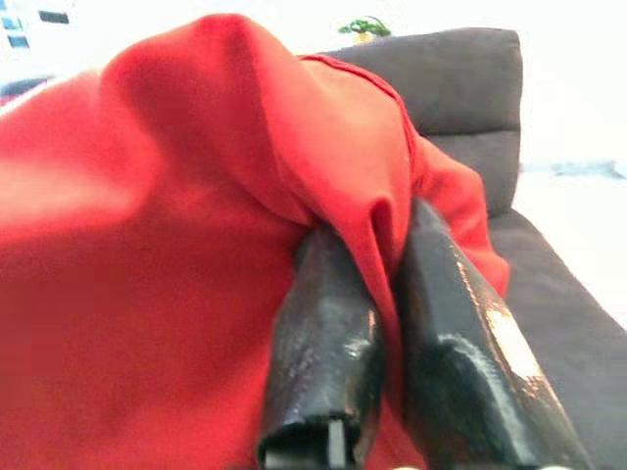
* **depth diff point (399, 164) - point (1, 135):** -2.1cm.
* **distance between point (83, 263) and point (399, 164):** 7.1cm.
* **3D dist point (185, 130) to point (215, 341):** 4.9cm.
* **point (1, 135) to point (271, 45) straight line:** 7.5cm.
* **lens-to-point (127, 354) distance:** 9.7cm.
